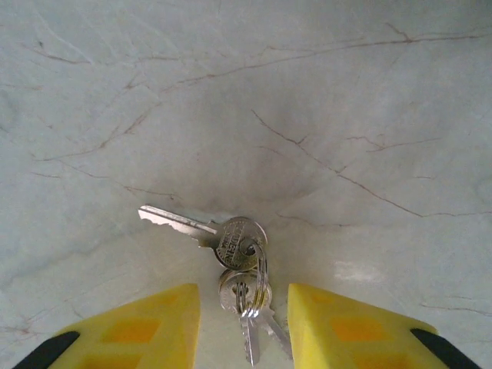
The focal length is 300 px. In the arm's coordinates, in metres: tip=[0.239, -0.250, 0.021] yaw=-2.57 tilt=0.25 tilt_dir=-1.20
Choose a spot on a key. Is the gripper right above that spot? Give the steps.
Key: pixel (227, 237)
Spot straight below the gripper: (244, 299)
Offset right in the image ≈ -0.004 m
Offset up in the image ≈ 0.019 m
Image right, in the arm's axes = (cos(yaw), sin(yaw)) = (cos(-2.57), sin(-2.57)) = (-0.841, -0.541)
Image up, in the arm's axes = (-sin(yaw), cos(yaw)) = (0.541, -0.841)
Move = offset right × image right + offset up × image up = -0.004 × (-0.841, -0.541) + 0.019 × (0.541, -0.841) = (0.014, -0.014) m
Goal = tip + move = (0.239, -0.250) + (0.014, -0.014) = (0.253, -0.264) m
Distance to move = √(0.014² + (-0.014)²) = 0.01980 m
Lined up (within 0.02 m)? 0.01980 < 0.02, so yes
